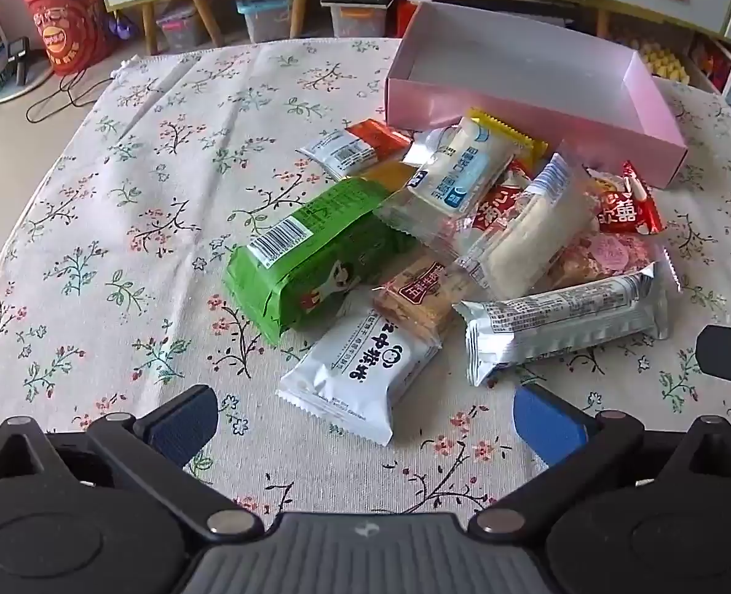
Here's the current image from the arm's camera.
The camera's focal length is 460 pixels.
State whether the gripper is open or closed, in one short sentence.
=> The gripper is open.
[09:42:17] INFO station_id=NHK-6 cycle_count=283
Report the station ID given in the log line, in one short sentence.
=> The station ID is NHK-6.
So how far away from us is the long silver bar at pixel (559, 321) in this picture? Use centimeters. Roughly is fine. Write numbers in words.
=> Twenty-two centimetres.
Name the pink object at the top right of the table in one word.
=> Box
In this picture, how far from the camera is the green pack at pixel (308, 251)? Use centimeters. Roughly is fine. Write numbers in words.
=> Twenty-three centimetres.
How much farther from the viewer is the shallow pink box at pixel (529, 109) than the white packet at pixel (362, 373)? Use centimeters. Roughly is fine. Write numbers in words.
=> Eight centimetres.
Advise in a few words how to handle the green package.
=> Grip its sides gently; avoid crushing.
